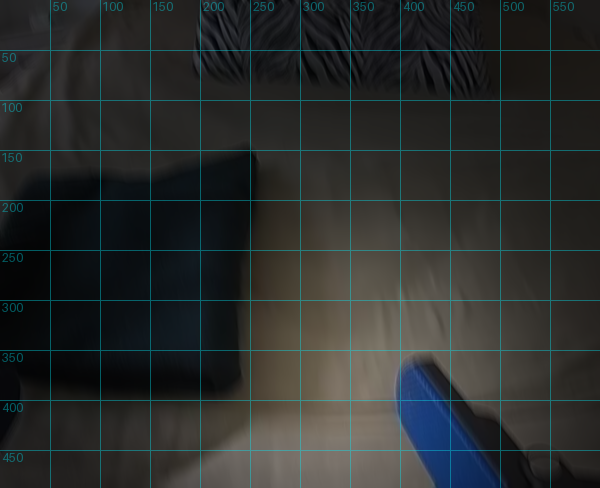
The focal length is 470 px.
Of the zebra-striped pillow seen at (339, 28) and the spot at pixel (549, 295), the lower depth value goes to the spot at pixel (549, 295).
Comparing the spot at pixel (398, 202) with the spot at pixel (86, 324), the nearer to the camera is the spot at pixel (86, 324).
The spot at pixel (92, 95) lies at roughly 77.3 centimetres from the camera.
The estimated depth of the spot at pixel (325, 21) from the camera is 84.6 centimetres.
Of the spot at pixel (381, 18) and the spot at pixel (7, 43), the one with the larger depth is the spot at pixel (7, 43).
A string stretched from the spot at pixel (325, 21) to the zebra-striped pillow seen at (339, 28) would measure 3.1 centimetres.
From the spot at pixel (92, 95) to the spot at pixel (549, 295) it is 77.6 centimetres.
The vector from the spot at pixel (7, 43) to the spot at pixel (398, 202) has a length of 191.4 centimetres.
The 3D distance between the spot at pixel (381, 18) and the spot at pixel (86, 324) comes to 79.2 centimetres.
